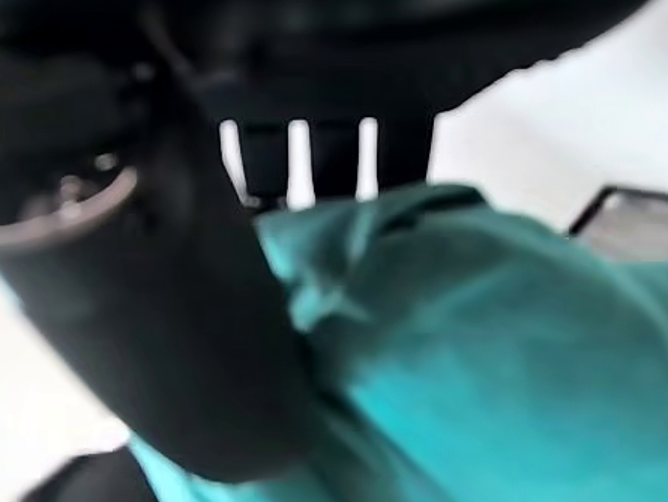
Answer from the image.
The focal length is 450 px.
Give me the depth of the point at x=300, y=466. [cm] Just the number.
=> 9.5
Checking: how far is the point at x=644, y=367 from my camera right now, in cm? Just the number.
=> 9.2
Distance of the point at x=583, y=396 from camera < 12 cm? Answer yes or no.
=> Yes
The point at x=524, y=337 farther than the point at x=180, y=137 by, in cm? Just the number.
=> 3.4
